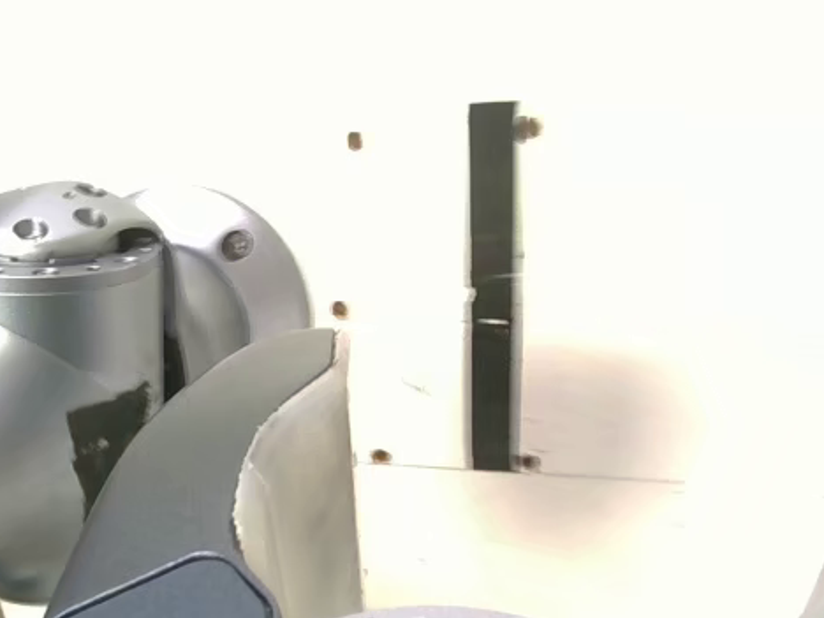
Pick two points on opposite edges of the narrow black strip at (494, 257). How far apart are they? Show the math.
Physical span ≈ 14.8 cm
Edges: (493, 102), (496, 469)
Span in pixels = sqrt((496 - 493)^2 + (469 - 102)^2) = 367 px
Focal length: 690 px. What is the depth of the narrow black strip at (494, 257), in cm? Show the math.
Depth = focal length * physical span / span in pixels = 690 * 14.8 / 367 = 27.8 cm
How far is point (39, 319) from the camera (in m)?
0.181
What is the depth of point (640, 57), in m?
0.226
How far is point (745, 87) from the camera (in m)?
0.223
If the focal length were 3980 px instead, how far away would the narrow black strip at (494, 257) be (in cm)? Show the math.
Depth = focal length * physical span / span in pixels = 3980 * 14.8 / 367 = 160.5 cm
